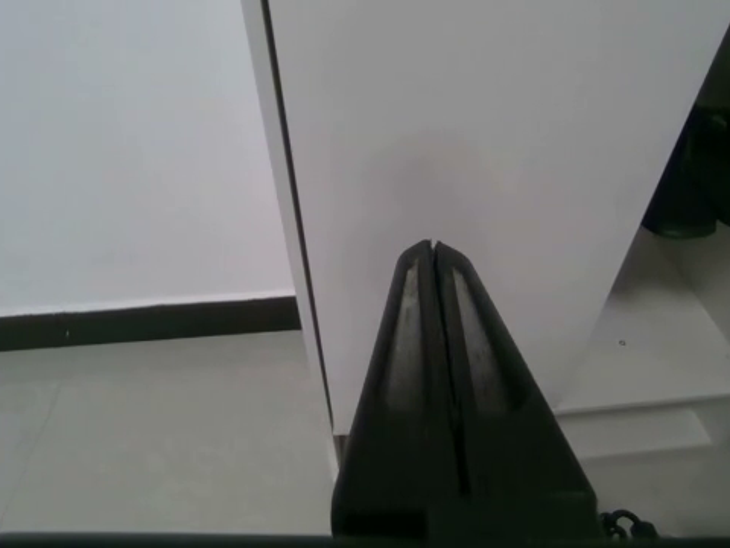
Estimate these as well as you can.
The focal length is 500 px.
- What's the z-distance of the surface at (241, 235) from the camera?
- 65 centimetres
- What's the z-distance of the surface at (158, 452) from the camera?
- 64 centimetres
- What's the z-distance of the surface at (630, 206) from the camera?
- 31 centimetres
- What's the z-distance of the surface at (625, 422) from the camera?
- 62 centimetres
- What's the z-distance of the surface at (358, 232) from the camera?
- 30 centimetres
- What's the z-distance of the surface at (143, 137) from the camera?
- 55 centimetres
